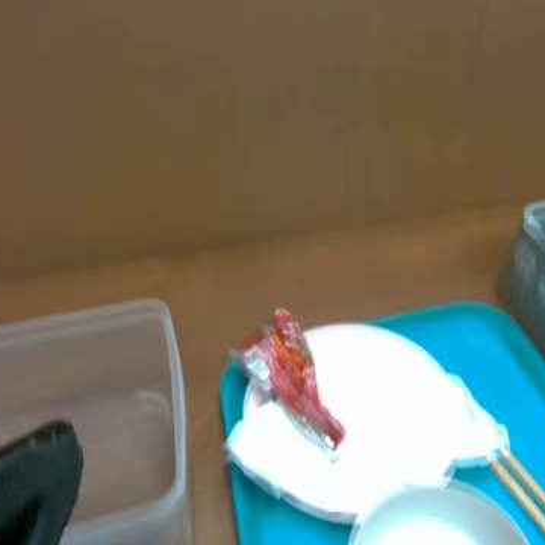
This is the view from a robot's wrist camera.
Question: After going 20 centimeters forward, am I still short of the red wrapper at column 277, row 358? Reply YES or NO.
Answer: YES.

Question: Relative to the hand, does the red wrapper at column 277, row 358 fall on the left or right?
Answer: Left.

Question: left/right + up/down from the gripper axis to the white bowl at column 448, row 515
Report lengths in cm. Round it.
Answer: Right: 9 centimeters, down: 23 centimeters.

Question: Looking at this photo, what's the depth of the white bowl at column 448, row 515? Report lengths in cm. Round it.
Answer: 35 centimeters.

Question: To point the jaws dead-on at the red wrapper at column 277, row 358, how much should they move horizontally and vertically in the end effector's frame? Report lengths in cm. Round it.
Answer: Left: 4 centimeters, down: 19 centimeters.

